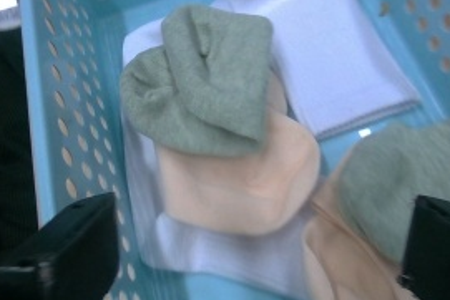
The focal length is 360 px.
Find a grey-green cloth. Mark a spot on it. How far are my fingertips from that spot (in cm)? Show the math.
Where the fingertips would meet: pixel (253, 217), depth ≈ 11.2 cm
Grey-green cloth: pixel (195, 80), depth ≈ 18.1 cm
Forward = object depth - fingertip depth = 18.1 - 11.2 = 6.9 cm
Right of the fingertips ≈ -2.4 cm
Down from the fingertips ≈ -6.5 cm
Distance = √(forward² + right² + down²) = √(6.9² + (-2.4)² + (-6.5)²) = 9.8 cm
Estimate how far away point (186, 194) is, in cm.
18.3
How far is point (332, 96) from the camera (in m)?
0.213
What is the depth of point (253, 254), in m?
0.187
